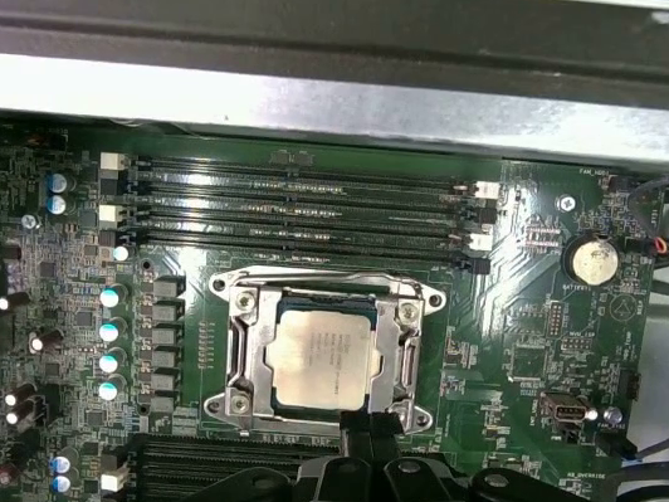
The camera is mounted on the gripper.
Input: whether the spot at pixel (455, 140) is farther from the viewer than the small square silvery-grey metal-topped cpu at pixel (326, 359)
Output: no
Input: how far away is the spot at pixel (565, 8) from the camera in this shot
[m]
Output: roughly 0.060 metres
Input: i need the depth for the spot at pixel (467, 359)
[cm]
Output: roughly 22.5 centimetres
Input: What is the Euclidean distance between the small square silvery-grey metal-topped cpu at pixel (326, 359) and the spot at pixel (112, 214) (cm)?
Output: roughly 10.6 centimetres
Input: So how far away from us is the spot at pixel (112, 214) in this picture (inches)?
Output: roughly 7.7 inches
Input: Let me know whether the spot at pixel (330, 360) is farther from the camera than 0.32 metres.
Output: no
